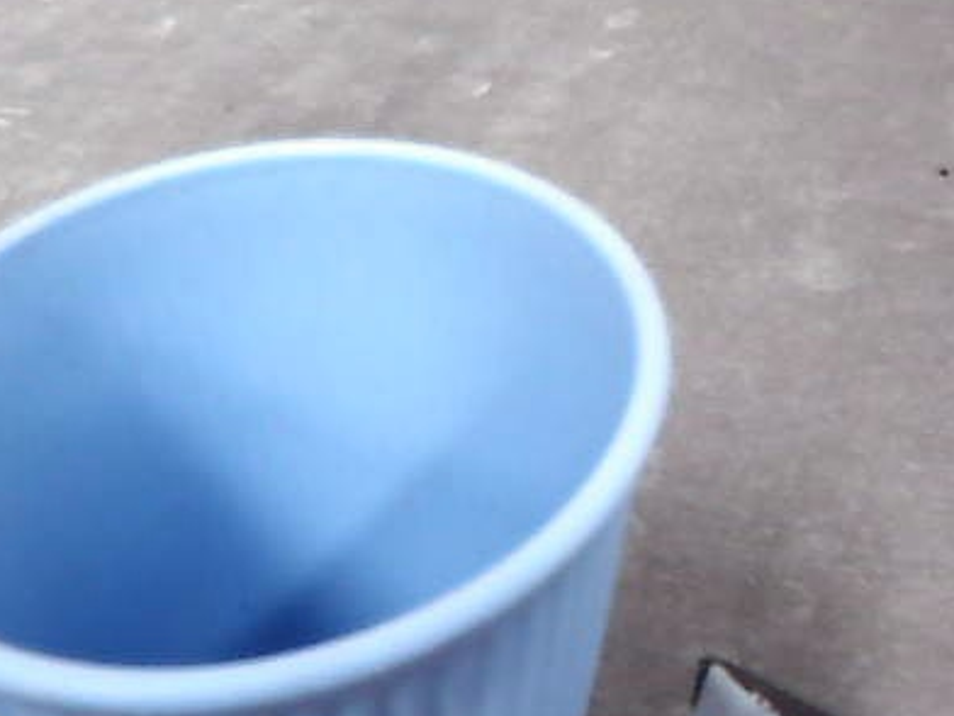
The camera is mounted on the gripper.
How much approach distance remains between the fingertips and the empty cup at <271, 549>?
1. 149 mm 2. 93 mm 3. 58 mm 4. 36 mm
4

